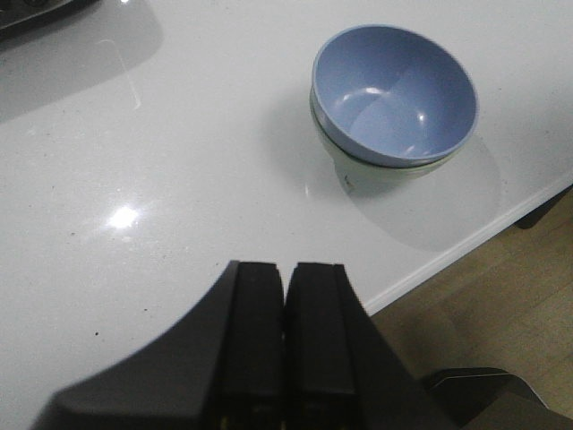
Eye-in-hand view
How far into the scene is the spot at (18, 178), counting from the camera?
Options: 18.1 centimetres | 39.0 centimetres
39.0 centimetres
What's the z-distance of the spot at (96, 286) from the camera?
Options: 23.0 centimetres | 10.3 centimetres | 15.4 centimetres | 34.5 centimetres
34.5 centimetres
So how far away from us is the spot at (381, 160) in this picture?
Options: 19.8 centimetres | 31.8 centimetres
31.8 centimetres
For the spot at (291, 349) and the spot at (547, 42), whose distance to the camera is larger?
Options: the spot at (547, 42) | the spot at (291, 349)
the spot at (547, 42)
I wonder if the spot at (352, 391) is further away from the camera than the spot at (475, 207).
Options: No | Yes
No
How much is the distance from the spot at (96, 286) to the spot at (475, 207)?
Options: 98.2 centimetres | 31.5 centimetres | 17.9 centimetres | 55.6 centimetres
31.5 centimetres
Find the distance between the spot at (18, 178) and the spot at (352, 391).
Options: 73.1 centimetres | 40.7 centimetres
40.7 centimetres
